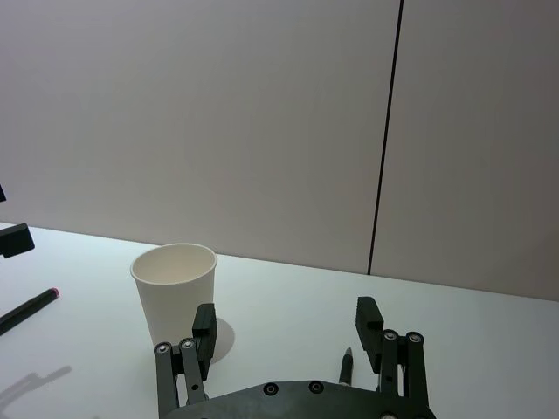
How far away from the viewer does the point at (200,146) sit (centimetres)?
57.2 centimetres.
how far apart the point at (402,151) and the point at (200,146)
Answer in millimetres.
318 millimetres.
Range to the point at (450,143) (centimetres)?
47.6 centimetres.
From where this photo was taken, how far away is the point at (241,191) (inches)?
23.1 inches.
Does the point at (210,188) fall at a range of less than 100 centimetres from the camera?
Yes.
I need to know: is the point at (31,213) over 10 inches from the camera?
Yes.
